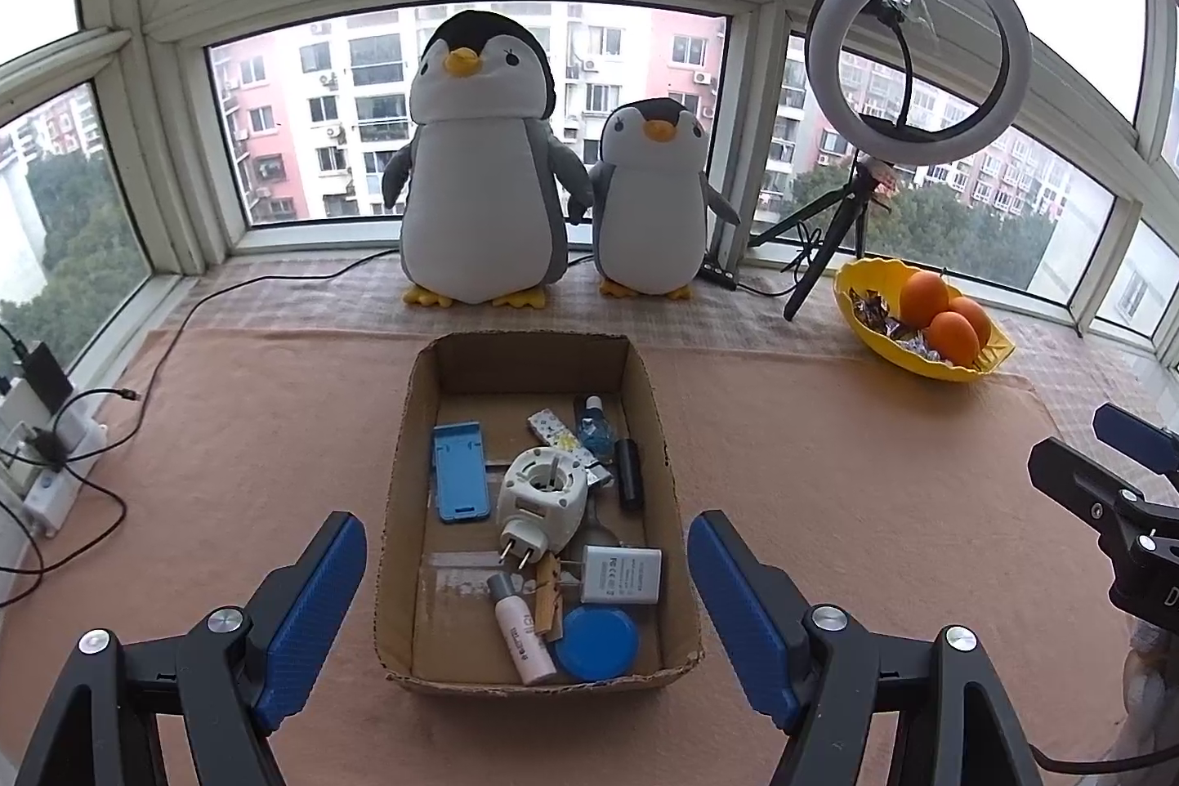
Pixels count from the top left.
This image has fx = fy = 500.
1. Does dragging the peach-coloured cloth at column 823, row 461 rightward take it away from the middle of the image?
yes
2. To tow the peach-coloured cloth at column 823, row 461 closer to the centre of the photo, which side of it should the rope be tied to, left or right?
left
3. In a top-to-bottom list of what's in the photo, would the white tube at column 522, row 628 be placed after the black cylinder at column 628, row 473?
yes
